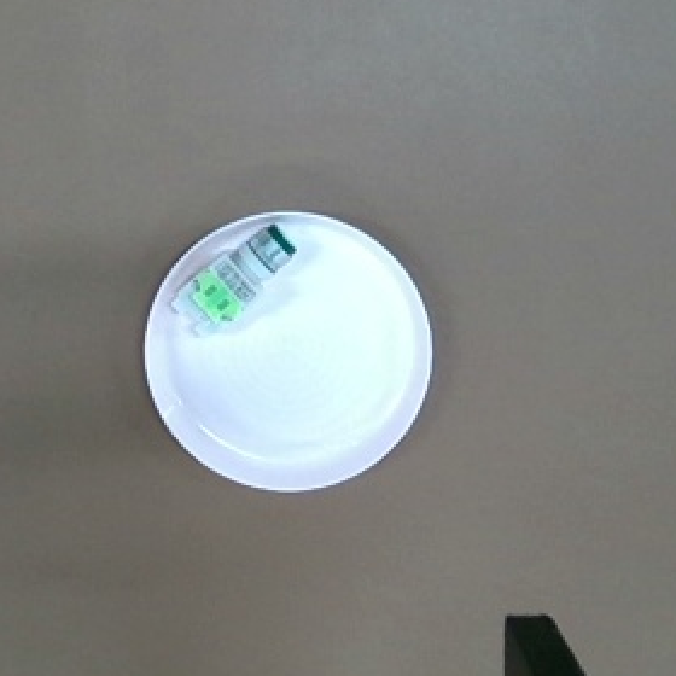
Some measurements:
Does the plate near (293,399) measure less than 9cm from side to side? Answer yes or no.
no
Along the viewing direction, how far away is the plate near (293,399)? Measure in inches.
24.4
